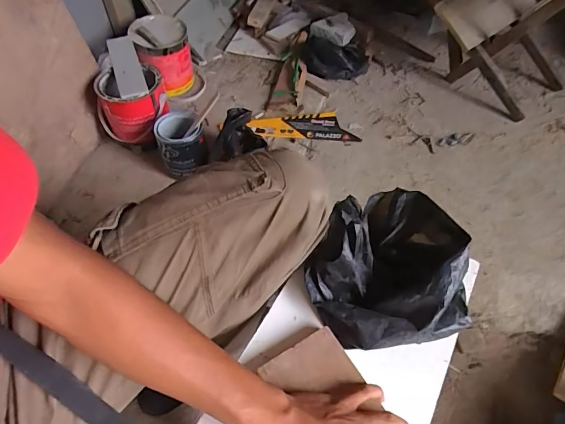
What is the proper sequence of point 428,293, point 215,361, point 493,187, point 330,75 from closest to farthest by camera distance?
point 215,361 → point 428,293 → point 493,187 → point 330,75

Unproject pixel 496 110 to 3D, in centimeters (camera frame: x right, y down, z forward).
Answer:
(60.6, -28.5, 113.1)

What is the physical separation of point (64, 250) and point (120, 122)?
2.258 ft

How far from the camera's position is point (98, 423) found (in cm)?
41.0

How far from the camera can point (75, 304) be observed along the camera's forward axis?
0.325 metres

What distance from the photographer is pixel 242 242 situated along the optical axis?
1.357 ft

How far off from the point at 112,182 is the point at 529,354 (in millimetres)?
972

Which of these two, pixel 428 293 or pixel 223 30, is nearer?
pixel 428 293

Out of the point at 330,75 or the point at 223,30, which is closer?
the point at 330,75

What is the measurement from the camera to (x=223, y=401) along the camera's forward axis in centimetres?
36.5

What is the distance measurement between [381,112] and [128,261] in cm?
89.3

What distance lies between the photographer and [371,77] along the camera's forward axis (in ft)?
3.955

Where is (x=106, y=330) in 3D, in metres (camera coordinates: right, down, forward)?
(-0.148, 0.100, 0.336)

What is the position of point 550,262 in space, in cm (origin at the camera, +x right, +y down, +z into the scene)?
(56.1, 10.5, 83.8)

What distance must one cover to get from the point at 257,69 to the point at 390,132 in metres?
0.446

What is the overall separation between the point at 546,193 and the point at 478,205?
0.638ft

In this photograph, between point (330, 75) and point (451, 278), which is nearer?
point (451, 278)

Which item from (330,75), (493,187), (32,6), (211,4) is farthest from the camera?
(211,4)

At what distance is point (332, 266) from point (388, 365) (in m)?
0.144

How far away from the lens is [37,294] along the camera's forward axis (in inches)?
12.23

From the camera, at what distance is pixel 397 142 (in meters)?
1.045

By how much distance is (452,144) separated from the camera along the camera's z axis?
3.434 ft

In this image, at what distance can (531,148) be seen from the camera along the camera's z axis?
3.455 ft
